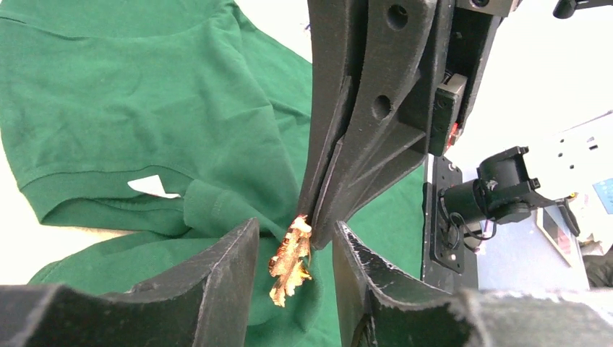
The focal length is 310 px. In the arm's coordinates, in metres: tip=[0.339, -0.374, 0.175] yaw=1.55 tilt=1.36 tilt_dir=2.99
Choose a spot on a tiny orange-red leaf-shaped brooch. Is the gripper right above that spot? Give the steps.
Tiny orange-red leaf-shaped brooch: pixel (286, 265)
Spot straight below the gripper: (295, 226)
Gap right in the picture ~ -0.002 m
Gap up in the picture ~ -0.018 m
Picture right, in the arm's axes = (cos(yaw), sin(yaw)) = (cos(1.55), sin(1.55)) = (0.021, 1.000)
Picture up, in the arm's axes = (-sin(yaw), cos(yaw)) = (-1.000, 0.021)
Move = gap right * picture right + gap up * picture up = -0.002 * (0.021, 1.000) + (-0.018) * (-1.000, 0.021) = (0.018, -0.002) m
Goal = tip + move = (0.339, -0.374) + (0.018, -0.002) = (0.357, -0.376) m
Distance to move = sqrt(0.018**2 + (-0.002)**2) = 0.018 m
Lined up (within 0.02 m)? 0.018 < 0.02, so yes
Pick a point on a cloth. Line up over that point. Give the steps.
Cloth: pixel (152, 90)
Spot straight below the gripper: (295, 226)
Gap right in the picture ~ -0.079 m
Gap up in the picture ~ 0.161 m
Picture right, in the arm's axes = (cos(yaw), sin(yaw)) = (cos(1.55), sin(1.55)) = (0.021, 1.000)
Picture up, in the arm's axes = (-sin(yaw), cos(yaw)) = (-1.000, 0.021)
Move = gap right * picture right + gap up * picture up = -0.079 * (0.021, 1.000) + 0.161 * (-1.000, 0.021) = (-0.163, -0.076) m
Goal = tip + move = (0.339, -0.374) + (-0.163, -0.076) = (0.176, -0.450) m
Distance to move = sqrt((-0.163)**2 + (-0.076)**2) = 0.180 m
Lined up already (within 0.02 m)? 0.180 >= 0.02, so no
